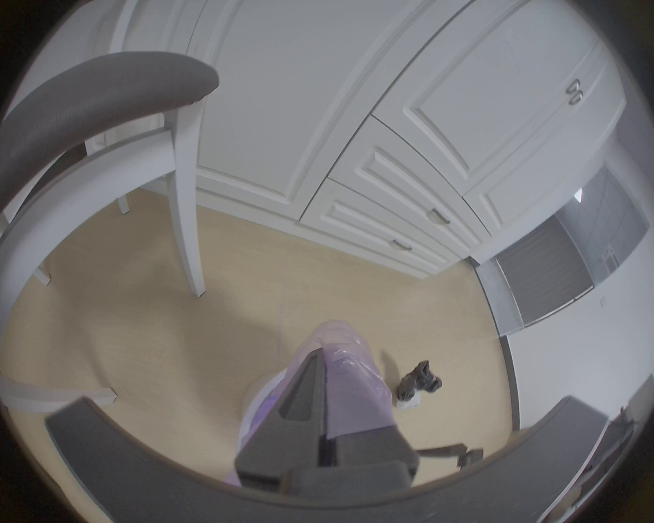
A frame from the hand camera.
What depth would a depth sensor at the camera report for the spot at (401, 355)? Maybe 596mm.
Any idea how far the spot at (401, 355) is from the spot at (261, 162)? approx 779mm
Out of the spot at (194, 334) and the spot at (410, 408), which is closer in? That would be the spot at (194, 334).
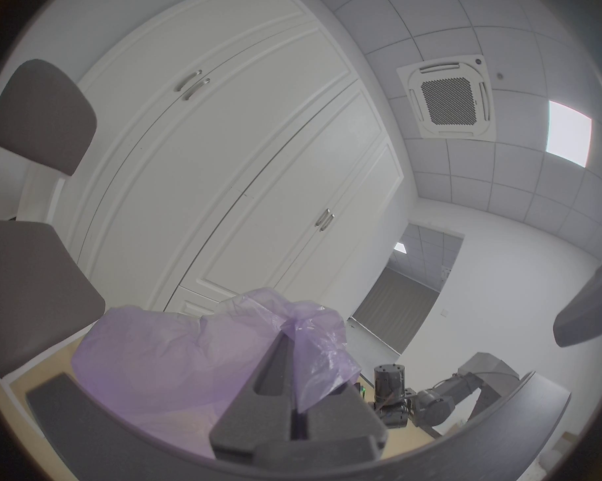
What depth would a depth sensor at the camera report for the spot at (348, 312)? Maybe 2474mm.
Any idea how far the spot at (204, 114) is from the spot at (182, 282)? approx 621mm
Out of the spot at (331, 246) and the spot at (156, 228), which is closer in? That would be the spot at (156, 228).
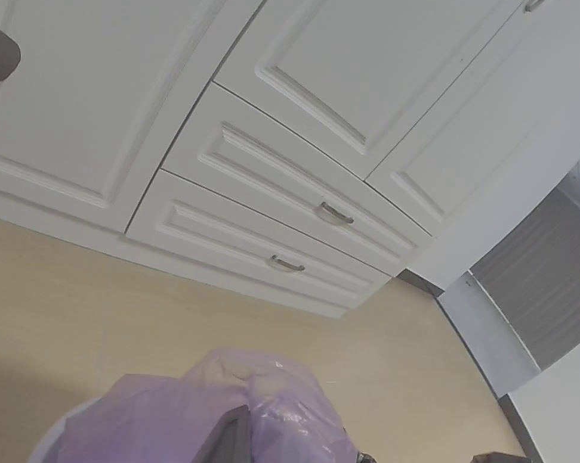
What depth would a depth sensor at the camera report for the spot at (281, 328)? Maybe 866mm.
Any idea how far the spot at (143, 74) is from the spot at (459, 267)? approx 2497mm
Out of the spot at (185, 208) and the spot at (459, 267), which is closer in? That would be the spot at (185, 208).
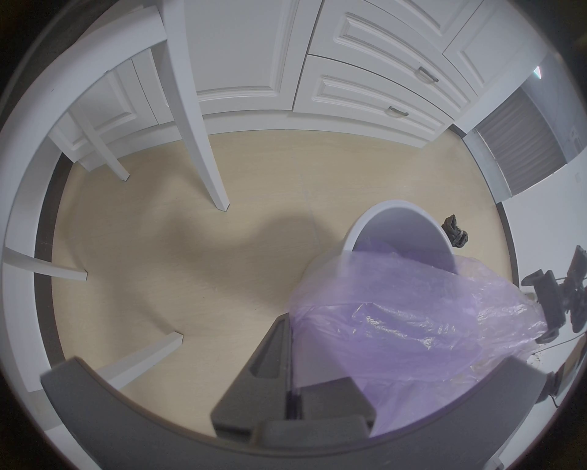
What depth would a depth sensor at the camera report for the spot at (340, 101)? Maybe 393mm.
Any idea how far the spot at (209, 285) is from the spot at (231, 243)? approx 109mm
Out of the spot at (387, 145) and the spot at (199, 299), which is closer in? That would be the spot at (199, 299).
